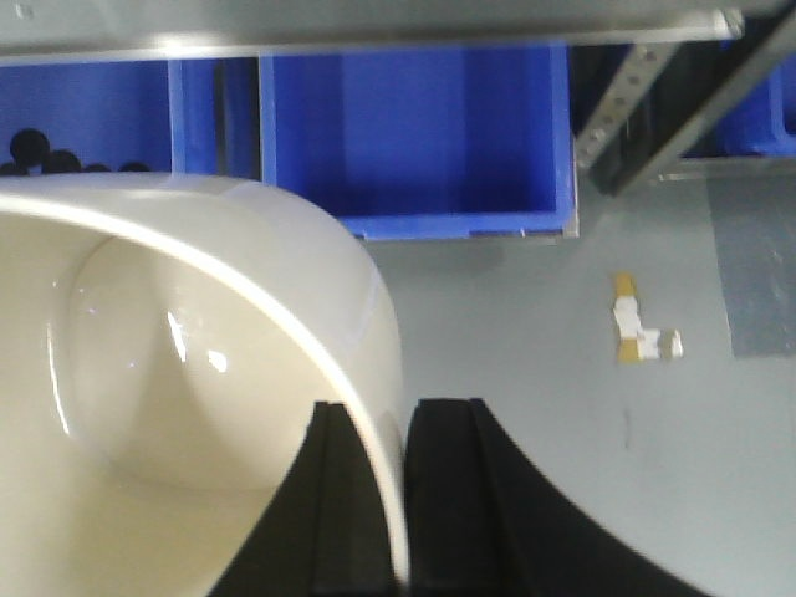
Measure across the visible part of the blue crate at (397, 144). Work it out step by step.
Real size ≈ 39.1 cm
Edges: (263, 149), (570, 138)
Size in the image = √((570 − 263)² + (149 − 138)²) = 307 px
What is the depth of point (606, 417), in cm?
99.7
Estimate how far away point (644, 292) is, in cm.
113.7
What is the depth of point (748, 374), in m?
1.03
